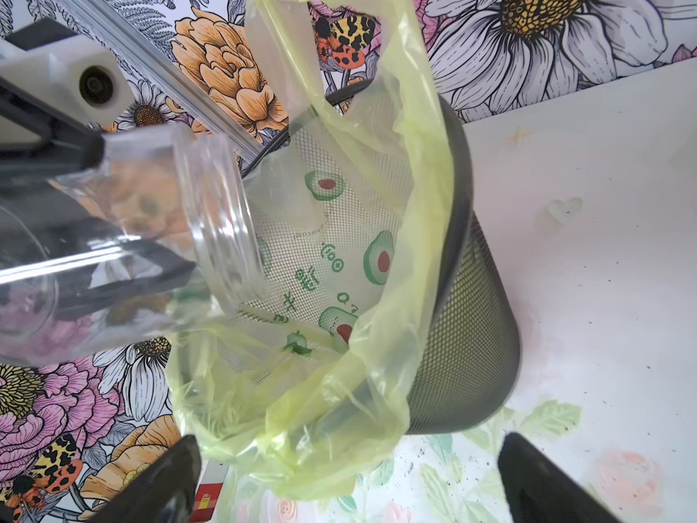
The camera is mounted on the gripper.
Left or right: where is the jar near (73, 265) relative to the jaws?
Left

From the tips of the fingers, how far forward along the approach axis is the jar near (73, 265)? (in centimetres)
4.0 cm

